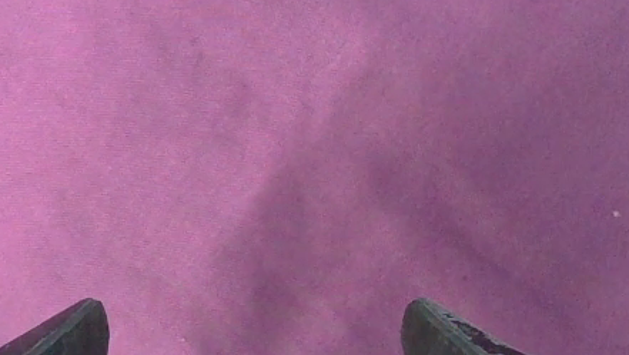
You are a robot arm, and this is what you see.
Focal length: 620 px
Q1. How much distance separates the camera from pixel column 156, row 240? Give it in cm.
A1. approximately 22.6 cm

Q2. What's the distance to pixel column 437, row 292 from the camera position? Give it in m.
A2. approximately 0.215 m

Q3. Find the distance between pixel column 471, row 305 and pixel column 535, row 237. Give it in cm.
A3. approximately 3.1 cm

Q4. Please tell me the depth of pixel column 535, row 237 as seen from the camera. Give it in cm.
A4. approximately 21.4 cm

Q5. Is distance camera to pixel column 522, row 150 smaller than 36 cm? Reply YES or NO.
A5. YES

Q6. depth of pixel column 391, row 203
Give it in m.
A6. approximately 0.220 m

